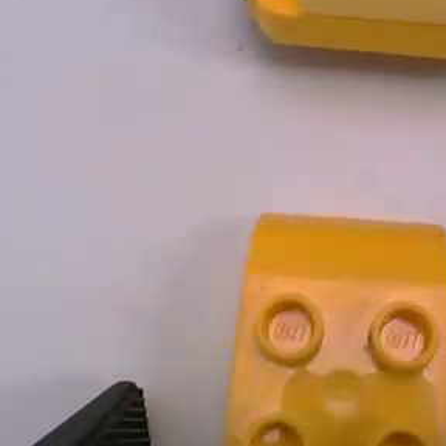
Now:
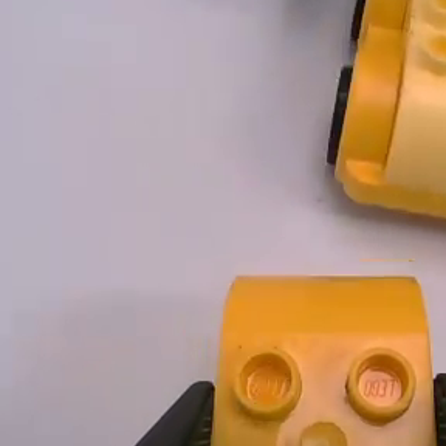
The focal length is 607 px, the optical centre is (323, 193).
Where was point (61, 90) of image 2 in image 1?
out of view
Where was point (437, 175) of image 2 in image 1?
out of view
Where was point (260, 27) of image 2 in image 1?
out of view
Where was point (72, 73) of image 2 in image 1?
out of view
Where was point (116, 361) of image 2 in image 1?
[0, 263]
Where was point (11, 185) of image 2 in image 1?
out of view
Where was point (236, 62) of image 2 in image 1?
out of view
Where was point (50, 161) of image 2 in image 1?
out of view
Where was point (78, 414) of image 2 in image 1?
out of view
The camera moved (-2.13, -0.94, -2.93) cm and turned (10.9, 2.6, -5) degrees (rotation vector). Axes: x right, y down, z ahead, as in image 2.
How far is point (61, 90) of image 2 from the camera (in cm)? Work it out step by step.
In image 1: out of view, so can't triangulate
Estimated depth ≈ 17.5 cm
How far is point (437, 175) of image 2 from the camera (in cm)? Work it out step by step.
In image 1: out of view, so can't triangulate
Estimated depth ≈ 13.9 cm
